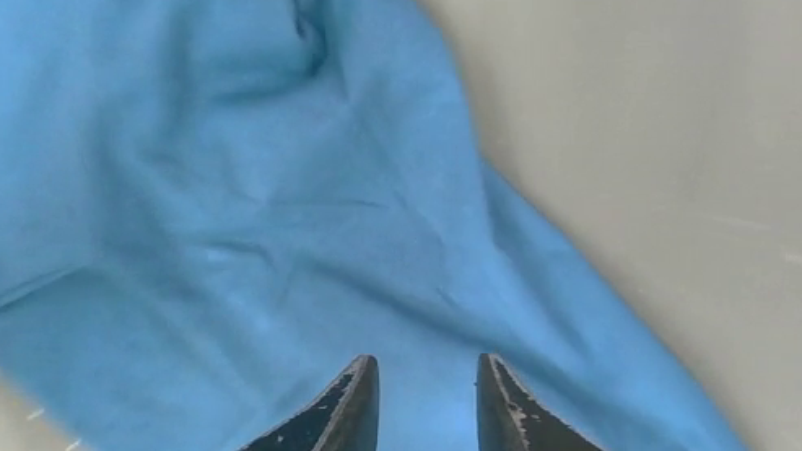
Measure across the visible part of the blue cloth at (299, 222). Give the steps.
True span ≈ 21.4 cm
Edges: (48, 409), (464, 101)
Span in pixels = √((464 − 48)² + (409 − 101)²) = 518 px
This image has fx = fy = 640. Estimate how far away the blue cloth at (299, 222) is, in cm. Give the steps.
Depth = focal length × true span ÷ span in pixels = 640 × 21.4 ÷ 518 = 26.4 cm
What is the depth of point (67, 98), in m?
0.25
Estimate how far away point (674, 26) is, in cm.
22.7
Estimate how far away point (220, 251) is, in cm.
25.8
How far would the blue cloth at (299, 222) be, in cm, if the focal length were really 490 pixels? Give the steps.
Depth = focal length × true span ÷ span in pixels = 490 × 21.4 ÷ 518 = 20.2 cm
